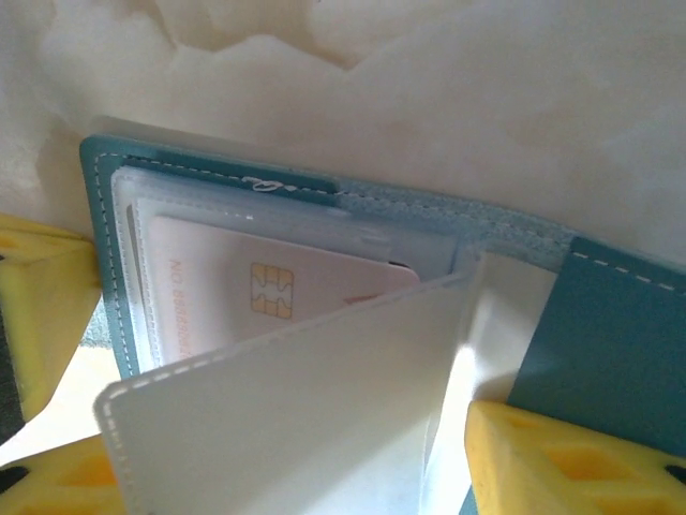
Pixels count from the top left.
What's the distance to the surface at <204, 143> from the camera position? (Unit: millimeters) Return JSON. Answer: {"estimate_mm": 87}
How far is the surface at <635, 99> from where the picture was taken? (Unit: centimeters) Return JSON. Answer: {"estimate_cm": 6.4}
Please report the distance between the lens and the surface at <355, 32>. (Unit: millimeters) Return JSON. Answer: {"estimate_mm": 70}
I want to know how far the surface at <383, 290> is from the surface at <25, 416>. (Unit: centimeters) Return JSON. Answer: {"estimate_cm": 7.6}
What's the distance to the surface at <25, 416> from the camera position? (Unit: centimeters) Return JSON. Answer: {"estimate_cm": 8.3}
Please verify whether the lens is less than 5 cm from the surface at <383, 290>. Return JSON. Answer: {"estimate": false}
